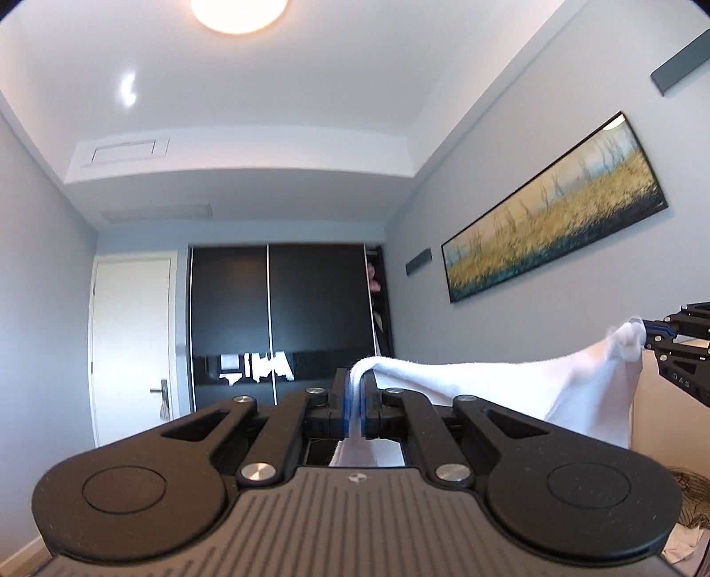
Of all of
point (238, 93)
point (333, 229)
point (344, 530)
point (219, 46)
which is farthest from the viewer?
point (333, 229)

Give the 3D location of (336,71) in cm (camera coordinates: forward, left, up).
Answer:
(169.5, 12.1, 138.2)

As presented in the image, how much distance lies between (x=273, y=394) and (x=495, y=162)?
2362 millimetres

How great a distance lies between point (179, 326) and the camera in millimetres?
2488

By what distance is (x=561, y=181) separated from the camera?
3.862ft

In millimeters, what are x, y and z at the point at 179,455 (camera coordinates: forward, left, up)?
(60, 39, -35)

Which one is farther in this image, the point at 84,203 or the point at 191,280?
the point at 191,280

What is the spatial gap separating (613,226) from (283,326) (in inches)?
97.55

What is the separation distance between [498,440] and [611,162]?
4.456ft

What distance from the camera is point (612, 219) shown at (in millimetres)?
947

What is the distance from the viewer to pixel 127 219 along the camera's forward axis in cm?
231.2

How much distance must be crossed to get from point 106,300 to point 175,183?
125.0cm

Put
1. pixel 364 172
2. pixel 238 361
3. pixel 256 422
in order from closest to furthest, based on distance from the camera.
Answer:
pixel 256 422 → pixel 364 172 → pixel 238 361

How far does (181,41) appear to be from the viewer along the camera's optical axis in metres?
1.196

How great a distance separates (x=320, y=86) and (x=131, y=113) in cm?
129.5

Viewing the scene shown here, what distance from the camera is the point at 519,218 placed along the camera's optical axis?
1.471 metres

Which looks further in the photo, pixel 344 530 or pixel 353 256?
pixel 353 256

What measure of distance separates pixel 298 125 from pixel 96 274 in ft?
7.153

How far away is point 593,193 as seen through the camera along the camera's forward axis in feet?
3.337

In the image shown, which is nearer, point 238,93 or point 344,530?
point 344,530

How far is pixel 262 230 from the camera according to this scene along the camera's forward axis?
2.867 metres

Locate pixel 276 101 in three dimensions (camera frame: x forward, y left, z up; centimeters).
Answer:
(187.6, 52.6, 129.3)

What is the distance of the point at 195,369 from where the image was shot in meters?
2.499
